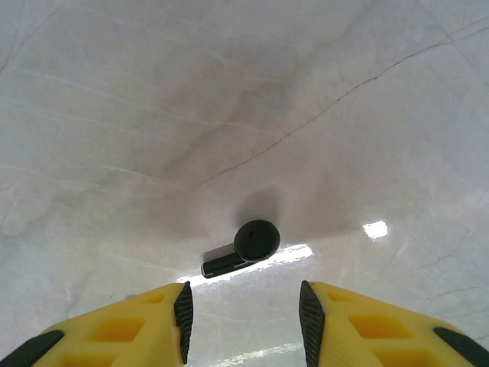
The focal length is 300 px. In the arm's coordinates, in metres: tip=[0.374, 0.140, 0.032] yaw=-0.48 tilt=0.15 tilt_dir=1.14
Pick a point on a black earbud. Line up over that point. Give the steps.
Black earbud: pixel (257, 240)
Going straight down, the gripper lands at: (245, 266)
Offset right in the image ~ 0.004 m
Offset up in the image ~ 0.013 m
Image right, in the arm's axes = (cos(yaw), sin(yaw)) = (cos(-0.48), sin(-0.48)) = (0.887, -0.462)
Image up, in the arm's axes = (-sin(yaw), cos(yaw)) = (0.462, 0.887)
Move = offset right * image right + offset up * image up = 0.004 * (0.887, -0.462) + 0.013 * (0.462, 0.887) = (0.010, 0.010) m
Target = tip + move = (0.374, 0.140) + (0.010, 0.010) = (0.384, 0.150) m
Length of the move = sqrt(0.010**2 + 0.010**2) = 0.014 m
Lined up already (within 0.02 m)? 0.014 < 0.02, so yes
